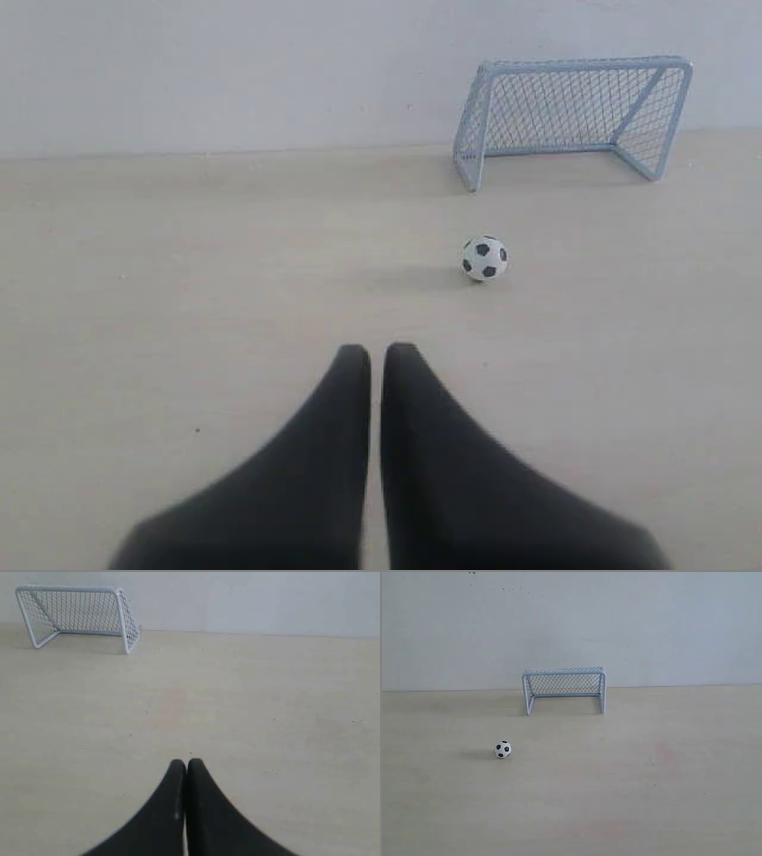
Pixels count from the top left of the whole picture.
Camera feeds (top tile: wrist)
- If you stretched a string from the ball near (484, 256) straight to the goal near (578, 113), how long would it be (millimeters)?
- Approximately 327 mm.
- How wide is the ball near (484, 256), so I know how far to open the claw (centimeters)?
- It's about 3.5 cm across.
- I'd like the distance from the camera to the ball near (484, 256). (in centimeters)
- I'd estimate 44.0 cm.
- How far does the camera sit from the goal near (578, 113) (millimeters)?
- Somewhere near 678 mm.
